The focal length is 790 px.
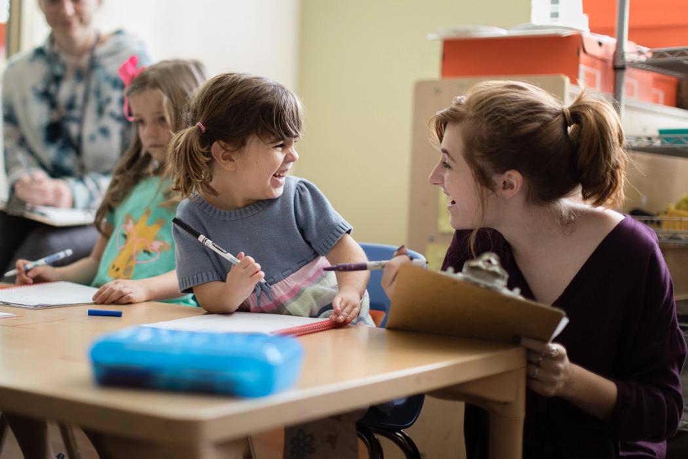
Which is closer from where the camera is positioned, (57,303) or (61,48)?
(57,303)

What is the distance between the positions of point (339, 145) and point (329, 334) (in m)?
2.91

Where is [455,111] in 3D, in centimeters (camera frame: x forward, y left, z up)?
(121, -17, 18)

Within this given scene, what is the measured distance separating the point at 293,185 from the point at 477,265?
63 cm

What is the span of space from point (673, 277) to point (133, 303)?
1.40m

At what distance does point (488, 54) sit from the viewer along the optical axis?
7.84 feet

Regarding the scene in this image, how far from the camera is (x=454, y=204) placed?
1.20 m

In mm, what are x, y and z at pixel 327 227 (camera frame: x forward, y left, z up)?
(1415, 30, 4)

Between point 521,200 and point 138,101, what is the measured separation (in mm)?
1013

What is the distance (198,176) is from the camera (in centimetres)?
140

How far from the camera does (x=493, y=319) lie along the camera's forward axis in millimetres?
925

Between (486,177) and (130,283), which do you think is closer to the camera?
(486,177)

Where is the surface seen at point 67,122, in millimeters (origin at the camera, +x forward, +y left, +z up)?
(2682, 942, 363)

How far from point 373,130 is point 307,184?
7.73 ft

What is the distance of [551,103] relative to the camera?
1165 mm

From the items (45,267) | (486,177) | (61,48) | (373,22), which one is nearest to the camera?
(486,177)

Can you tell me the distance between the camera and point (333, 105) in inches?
154

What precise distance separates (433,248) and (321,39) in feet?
6.49

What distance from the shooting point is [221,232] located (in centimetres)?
138

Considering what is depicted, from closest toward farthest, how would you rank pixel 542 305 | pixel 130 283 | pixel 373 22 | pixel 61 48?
pixel 542 305 → pixel 130 283 → pixel 61 48 → pixel 373 22

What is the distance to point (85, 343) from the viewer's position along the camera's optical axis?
0.95 metres

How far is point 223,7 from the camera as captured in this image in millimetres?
3654

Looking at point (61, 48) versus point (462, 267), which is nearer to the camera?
point (462, 267)
